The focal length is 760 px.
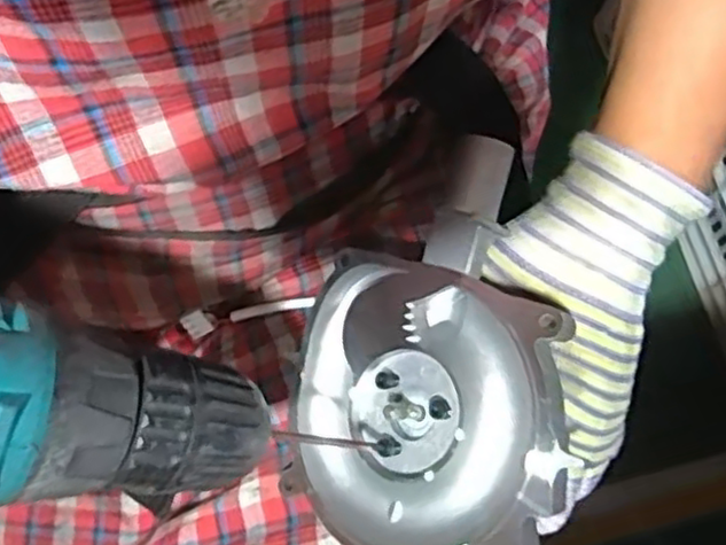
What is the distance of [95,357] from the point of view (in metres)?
0.190

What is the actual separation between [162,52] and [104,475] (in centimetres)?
10.8

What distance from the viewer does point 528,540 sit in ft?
0.822

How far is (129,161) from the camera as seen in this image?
0.726 feet

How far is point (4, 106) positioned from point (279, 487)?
0.181 meters

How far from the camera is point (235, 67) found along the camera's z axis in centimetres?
20.3

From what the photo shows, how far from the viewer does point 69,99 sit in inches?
8.07

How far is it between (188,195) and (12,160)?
0.096 m

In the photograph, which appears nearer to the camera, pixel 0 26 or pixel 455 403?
pixel 0 26

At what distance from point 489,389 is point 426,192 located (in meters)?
0.124

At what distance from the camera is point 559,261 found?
287mm

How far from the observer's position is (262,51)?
20.0 cm

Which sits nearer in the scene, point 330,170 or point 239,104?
point 239,104

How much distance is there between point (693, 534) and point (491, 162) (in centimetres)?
81.7

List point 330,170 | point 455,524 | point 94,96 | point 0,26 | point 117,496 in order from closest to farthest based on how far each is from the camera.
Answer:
1. point 0,26
2. point 94,96
3. point 455,524
4. point 330,170
5. point 117,496

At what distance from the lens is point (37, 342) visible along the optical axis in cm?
17.8

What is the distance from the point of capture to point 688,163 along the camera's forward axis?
28.5cm

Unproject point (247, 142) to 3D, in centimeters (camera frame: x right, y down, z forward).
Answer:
(-3.6, -4.1, 23.5)

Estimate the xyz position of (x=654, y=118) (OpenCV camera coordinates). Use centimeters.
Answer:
(10.8, -5.7, 28.3)

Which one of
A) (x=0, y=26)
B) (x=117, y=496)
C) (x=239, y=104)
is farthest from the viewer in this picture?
(x=117, y=496)

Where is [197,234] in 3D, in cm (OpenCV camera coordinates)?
(-6.7, -1.5, 30.7)

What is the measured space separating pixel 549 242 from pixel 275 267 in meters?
0.121

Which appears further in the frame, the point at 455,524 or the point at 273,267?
the point at 273,267
